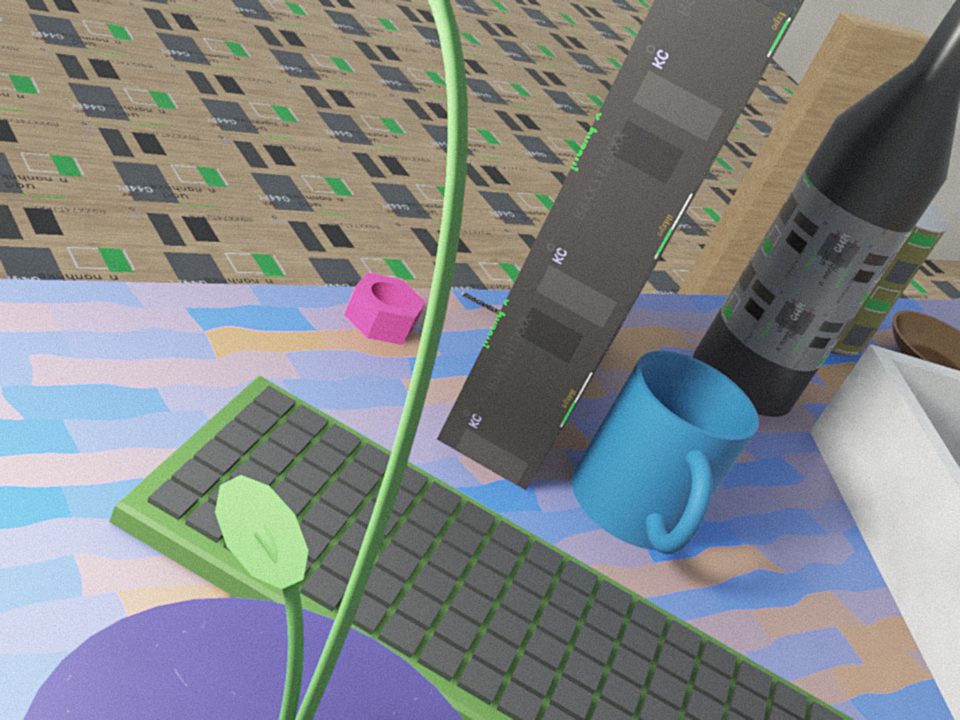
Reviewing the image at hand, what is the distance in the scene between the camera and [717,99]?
0.572 m

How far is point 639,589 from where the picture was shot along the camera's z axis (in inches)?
26.12

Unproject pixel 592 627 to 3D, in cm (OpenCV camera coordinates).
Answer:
(5.2, 12.3, 60.1)

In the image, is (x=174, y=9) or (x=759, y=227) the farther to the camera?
(x=174, y=9)

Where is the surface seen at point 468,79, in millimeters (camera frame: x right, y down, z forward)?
(-32, -793, 3688)

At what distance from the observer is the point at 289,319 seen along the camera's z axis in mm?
732

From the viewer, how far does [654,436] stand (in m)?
0.659

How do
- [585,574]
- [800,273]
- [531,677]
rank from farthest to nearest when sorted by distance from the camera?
1. [800,273]
2. [585,574]
3. [531,677]

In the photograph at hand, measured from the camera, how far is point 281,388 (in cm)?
65.5

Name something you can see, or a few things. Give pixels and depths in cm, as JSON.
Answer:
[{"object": "keyboard", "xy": [447, 580], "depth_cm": 58.6}, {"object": "mug", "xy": [663, 451], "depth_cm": 66.0}]

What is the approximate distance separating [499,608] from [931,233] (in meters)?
0.503

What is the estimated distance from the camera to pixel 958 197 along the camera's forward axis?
3894 mm

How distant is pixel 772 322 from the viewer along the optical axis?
827 mm

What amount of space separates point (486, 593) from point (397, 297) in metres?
0.236

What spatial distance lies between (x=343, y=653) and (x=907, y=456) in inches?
19.06

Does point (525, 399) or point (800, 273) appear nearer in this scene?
point (525, 399)

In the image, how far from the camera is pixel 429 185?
10.001 ft

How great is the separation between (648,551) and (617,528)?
0.85 inches
